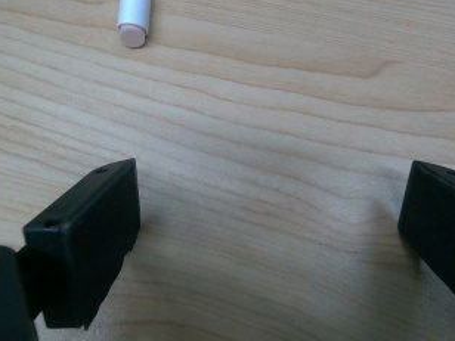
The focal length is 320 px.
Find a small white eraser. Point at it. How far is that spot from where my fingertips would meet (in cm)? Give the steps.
Where the fingertips would meet: pixel (262, 182), depth ≈ 11.2 cm
Small white eraser: pixel (135, 9), depth ≈ 13.2 cm
Ahead = object depth − fingertip depth = 13.2 − 11.2 = 2.0 cm
Right of the fingertips ≈ -5.1 cm
Down from the fingertips ≈ -7.0 cm
Distance = √(ahead² + right² + down²) = √(2.0² + (-5.1)² + (-7.0)²) = 8.9 cm
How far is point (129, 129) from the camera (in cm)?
11.9
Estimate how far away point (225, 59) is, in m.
0.134
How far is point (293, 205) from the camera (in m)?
0.105
